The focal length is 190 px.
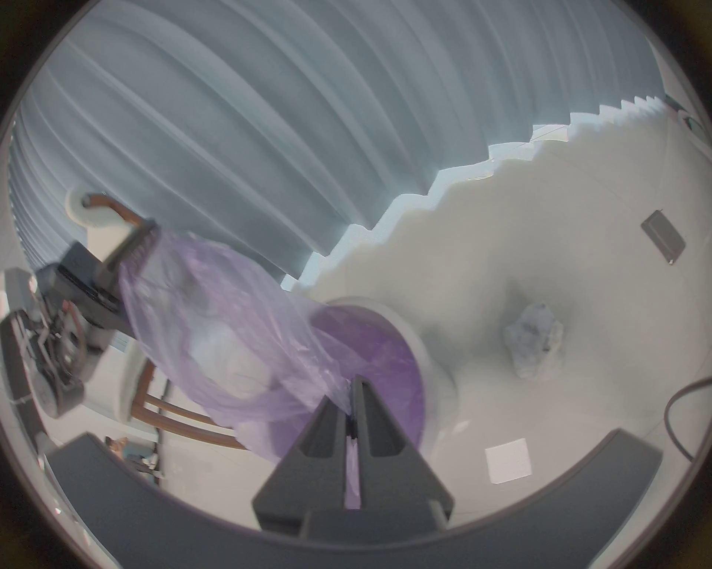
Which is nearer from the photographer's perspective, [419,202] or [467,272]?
[467,272]

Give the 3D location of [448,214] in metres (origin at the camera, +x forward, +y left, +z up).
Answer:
(0.529, -0.282, 0.213)

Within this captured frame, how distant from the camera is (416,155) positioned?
18.88 inches

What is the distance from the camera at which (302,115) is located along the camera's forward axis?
1.206 ft

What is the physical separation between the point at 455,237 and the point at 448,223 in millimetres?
62

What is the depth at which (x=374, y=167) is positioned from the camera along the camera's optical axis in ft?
1.80

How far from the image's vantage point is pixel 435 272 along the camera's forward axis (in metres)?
0.47

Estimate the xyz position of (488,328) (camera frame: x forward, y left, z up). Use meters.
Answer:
(0.336, -0.267, -0.087)

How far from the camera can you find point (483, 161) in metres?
0.48

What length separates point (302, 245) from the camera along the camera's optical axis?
2.493ft

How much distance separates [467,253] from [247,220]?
0.69m

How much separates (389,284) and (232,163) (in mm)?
553

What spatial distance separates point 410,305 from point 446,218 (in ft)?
0.96

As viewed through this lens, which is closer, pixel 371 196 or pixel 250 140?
pixel 250 140

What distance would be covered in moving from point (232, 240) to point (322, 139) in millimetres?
463

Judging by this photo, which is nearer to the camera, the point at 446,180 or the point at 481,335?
the point at 481,335

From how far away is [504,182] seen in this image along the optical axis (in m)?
0.46

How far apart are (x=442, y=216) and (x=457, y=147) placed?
0.23m

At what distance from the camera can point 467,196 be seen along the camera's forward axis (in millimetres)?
517

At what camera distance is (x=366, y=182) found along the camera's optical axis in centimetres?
56.1

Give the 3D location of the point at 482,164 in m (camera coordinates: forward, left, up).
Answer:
(0.486, -0.407, 0.388)
